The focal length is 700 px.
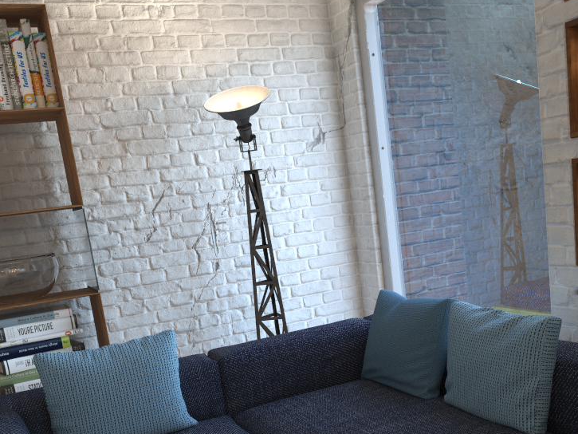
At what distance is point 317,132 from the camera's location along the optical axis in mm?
4196

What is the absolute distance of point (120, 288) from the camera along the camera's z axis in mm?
3719

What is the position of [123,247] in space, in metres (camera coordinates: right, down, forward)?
(-0.87, 0.17, 3.73)

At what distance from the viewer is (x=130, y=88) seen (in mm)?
3780

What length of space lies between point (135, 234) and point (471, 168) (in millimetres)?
1758

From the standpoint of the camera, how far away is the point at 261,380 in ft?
9.60

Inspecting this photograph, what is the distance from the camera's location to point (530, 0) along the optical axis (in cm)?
291

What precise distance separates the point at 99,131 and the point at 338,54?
56.2 inches

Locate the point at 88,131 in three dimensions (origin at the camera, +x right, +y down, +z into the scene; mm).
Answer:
(-1002, -416, 3692)

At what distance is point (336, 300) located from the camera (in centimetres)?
422

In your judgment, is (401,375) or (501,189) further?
(501,189)

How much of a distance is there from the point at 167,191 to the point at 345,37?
1.32m

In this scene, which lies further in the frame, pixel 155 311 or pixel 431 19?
pixel 155 311

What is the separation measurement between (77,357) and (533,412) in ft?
5.34

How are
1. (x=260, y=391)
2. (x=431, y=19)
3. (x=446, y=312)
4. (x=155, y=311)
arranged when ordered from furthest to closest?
(x=155, y=311) → (x=431, y=19) → (x=260, y=391) → (x=446, y=312)

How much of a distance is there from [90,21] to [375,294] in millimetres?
2088

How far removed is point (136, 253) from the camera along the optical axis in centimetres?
376

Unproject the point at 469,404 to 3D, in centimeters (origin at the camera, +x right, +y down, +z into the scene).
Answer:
(63, 66, 235)

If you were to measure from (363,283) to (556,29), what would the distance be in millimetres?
2124

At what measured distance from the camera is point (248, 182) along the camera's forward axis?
364 centimetres

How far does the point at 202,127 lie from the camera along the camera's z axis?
3.92 metres

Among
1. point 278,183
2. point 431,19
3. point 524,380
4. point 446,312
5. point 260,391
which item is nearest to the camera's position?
point 524,380

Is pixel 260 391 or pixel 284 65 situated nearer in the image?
pixel 260 391
